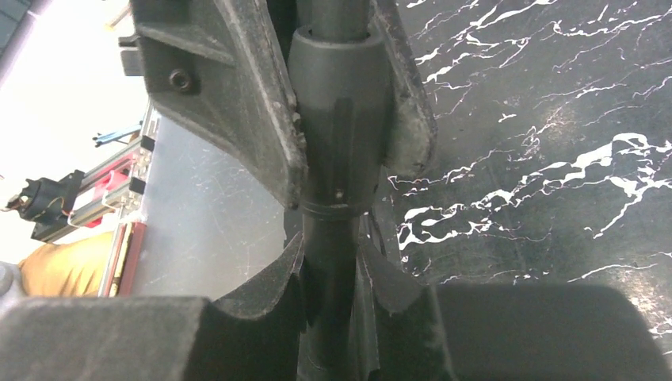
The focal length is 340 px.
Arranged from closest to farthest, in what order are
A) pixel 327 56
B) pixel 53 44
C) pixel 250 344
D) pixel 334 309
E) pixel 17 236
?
pixel 250 344 → pixel 327 56 → pixel 334 309 → pixel 17 236 → pixel 53 44

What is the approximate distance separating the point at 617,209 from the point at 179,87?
0.305m

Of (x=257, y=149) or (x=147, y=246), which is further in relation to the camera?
(x=147, y=246)

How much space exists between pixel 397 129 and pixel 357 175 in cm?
1.5

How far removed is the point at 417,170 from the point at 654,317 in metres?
0.252

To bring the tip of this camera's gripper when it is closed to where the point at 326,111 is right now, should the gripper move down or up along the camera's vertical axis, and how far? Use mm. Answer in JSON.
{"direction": "up", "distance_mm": 37}

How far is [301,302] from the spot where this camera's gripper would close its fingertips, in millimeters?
36

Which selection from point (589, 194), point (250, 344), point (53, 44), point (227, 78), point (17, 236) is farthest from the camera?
point (53, 44)

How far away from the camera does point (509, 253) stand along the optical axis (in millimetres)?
287

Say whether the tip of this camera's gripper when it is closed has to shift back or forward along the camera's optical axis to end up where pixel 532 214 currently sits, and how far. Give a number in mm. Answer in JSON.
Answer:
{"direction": "forward", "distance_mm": 139}

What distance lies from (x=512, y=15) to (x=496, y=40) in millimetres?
33

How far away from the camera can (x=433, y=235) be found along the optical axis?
33.0 centimetres

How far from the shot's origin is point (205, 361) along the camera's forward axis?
4.2 centimetres

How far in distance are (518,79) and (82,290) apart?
3.176 ft

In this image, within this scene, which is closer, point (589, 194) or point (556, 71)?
point (589, 194)

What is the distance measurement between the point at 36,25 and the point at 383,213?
2831 mm

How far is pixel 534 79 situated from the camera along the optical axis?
33.1cm

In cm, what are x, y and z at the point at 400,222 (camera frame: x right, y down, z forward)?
(6.6, 2.9, 35.5)

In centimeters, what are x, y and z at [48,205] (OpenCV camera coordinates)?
(-68.3, 2.6, 80.6)

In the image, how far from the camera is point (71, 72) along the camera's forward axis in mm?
2189

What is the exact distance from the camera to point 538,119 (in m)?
0.315

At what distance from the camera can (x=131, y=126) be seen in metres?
2.344

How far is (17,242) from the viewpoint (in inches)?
40.56

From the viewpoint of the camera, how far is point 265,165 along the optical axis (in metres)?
0.083

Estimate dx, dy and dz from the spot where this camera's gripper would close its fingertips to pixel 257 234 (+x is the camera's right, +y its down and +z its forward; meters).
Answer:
(-0.104, 0.036, 0.315)

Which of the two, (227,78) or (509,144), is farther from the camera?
(509,144)

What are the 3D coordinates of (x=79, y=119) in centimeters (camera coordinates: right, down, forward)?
(-167.9, -48.7, 222.0)
